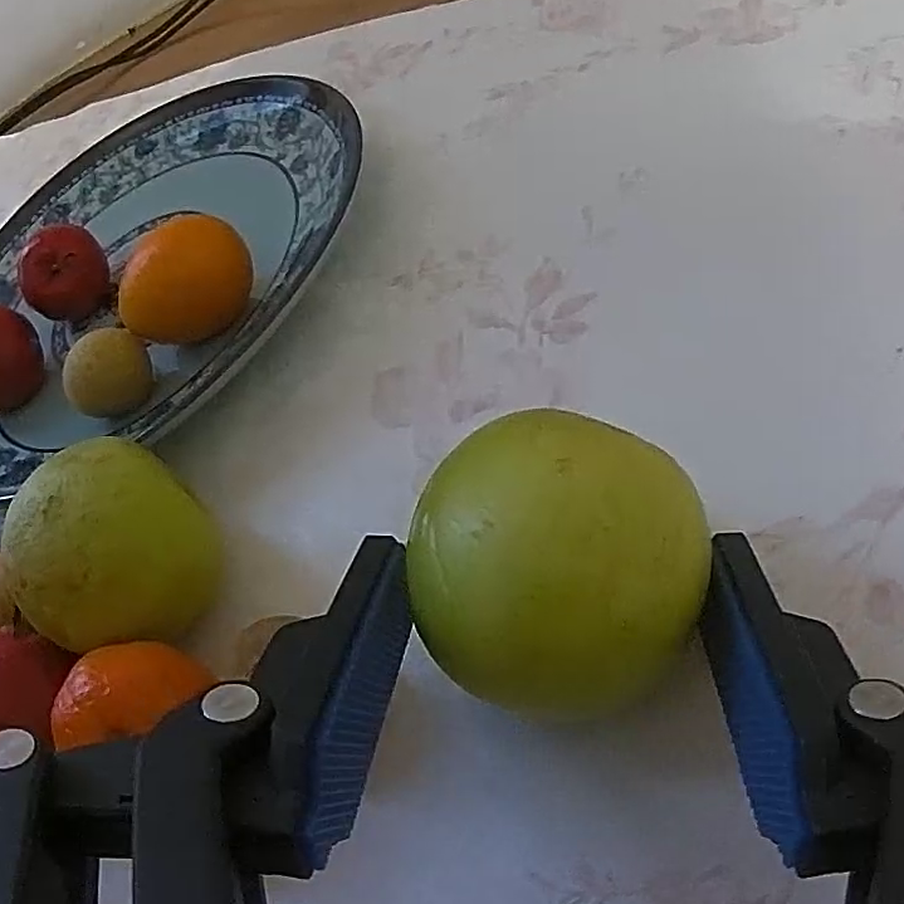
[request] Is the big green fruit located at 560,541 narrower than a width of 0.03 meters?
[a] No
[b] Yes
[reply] [a] No
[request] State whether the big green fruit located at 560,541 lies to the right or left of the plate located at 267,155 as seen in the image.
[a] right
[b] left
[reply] [a] right
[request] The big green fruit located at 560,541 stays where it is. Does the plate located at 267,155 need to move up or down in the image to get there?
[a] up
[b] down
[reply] [b] down
